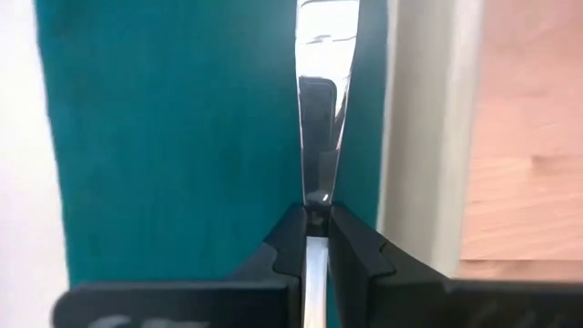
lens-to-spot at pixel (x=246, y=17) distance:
11.1 cm.
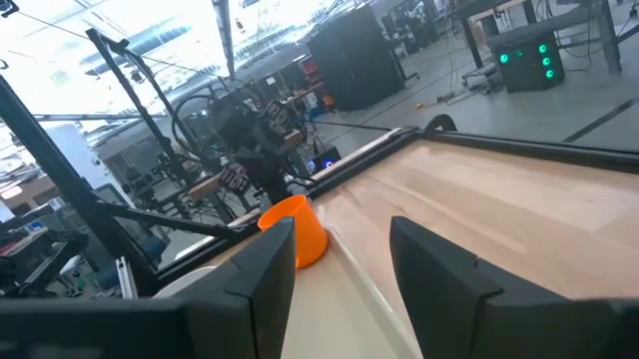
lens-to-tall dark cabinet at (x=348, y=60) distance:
491.7 cm.
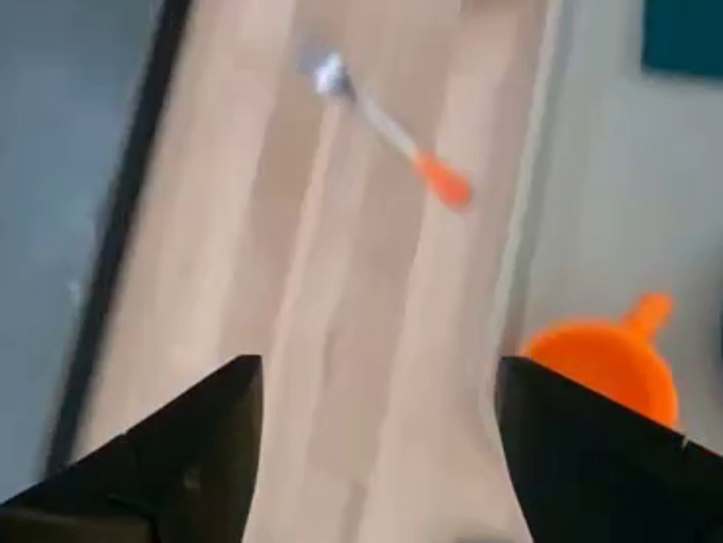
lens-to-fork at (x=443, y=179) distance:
49.9 cm.
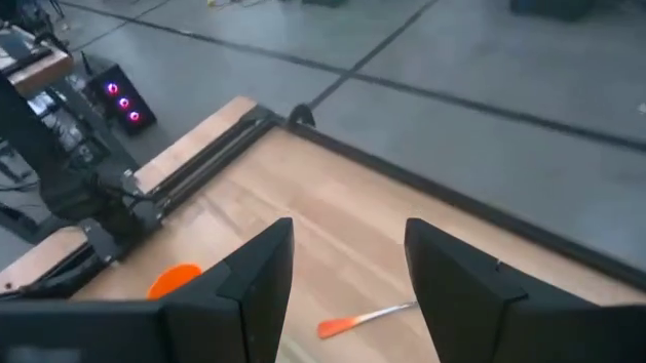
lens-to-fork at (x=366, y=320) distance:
43.7 cm.
